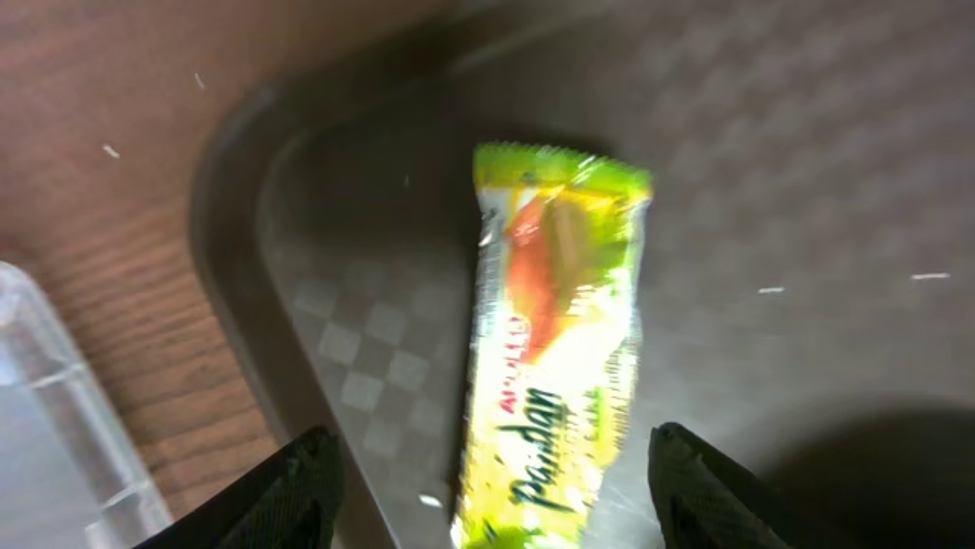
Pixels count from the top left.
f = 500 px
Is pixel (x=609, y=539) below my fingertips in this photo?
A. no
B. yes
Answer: B
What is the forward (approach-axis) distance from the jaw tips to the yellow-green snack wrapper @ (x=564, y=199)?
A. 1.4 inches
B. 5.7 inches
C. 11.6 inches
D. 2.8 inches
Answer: D
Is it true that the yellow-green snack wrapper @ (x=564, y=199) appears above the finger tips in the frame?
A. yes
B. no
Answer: A
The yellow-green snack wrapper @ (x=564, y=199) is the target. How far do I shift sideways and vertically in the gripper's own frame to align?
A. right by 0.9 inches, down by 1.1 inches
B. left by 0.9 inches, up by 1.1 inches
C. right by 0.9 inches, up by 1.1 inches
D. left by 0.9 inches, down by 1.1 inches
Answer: C
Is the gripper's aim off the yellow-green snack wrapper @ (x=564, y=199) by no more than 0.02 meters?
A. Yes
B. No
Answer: B
